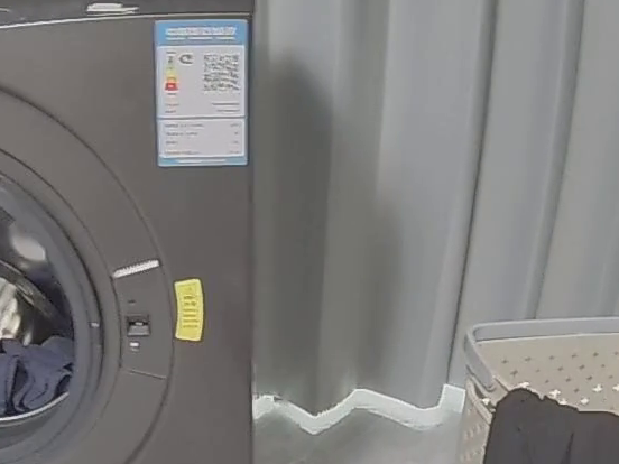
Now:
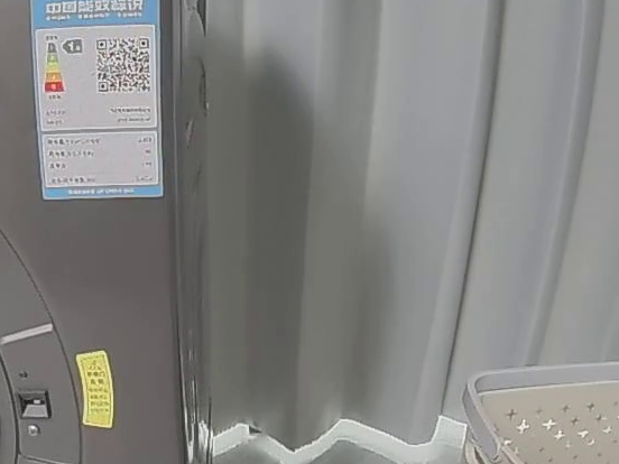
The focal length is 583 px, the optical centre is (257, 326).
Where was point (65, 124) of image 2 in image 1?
[178, 113]
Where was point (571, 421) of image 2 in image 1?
[557, 370]
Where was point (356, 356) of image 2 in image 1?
[370, 329]
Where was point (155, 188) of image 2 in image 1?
[241, 159]
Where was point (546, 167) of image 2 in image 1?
[534, 156]
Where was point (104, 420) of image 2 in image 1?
[194, 335]
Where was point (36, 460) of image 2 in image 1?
[134, 371]
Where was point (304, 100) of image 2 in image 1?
[324, 100]
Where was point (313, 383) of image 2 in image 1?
[332, 354]
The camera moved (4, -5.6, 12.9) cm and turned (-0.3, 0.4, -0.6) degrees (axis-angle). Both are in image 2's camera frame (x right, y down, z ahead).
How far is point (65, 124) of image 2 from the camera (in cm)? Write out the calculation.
In image 1: (178, 113)
Lens distortion: too large to triangulate
Depth by eye ≈ 29.1 cm
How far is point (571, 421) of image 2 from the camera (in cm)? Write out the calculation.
In image 1: (557, 370)
Lens distortion: too large to triangulate
Depth by eye ≈ 69.3 cm
